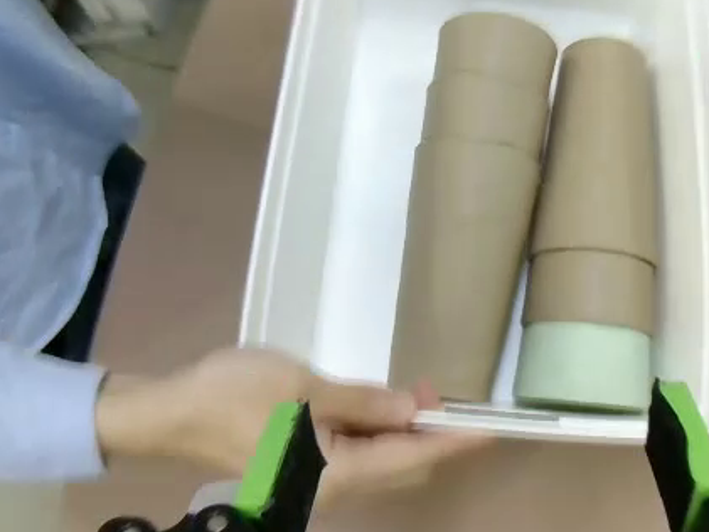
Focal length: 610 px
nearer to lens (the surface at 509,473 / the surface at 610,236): the surface at 610,236
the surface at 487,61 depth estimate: 36.5 cm
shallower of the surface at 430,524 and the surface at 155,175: the surface at 430,524
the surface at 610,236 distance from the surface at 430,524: 28.3 cm
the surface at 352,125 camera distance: 44.5 cm
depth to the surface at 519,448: 47.9 cm
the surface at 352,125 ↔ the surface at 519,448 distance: 29.3 cm
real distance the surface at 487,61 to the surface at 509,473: 32.3 cm
